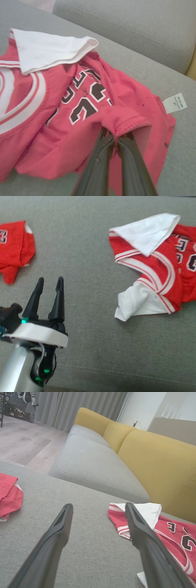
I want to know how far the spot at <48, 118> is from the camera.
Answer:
18.7 centimeters.
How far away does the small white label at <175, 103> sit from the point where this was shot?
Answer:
19.3 centimeters.
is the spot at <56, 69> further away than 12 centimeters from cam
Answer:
Yes.
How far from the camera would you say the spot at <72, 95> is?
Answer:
20.7 centimeters.
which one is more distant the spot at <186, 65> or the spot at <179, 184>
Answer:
The spot at <186, 65>.
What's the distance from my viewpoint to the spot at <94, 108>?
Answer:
17.7 centimeters.
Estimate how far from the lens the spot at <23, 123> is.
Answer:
16.6 centimeters.
